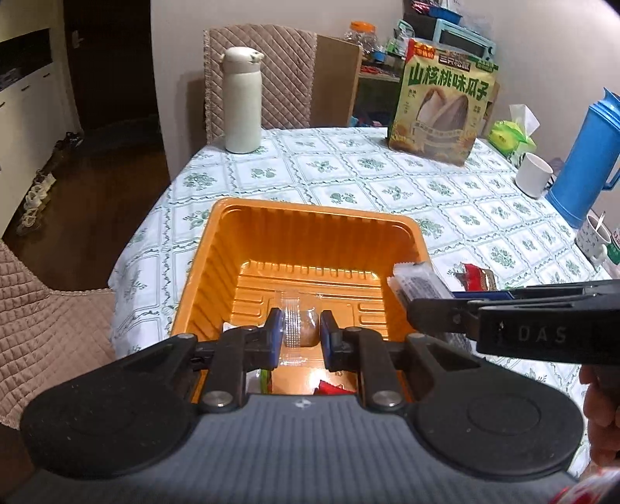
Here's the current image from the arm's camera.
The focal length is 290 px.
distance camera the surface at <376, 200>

42.6 cm

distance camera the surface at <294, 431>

5.0 cm

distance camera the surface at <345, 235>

29.9 cm

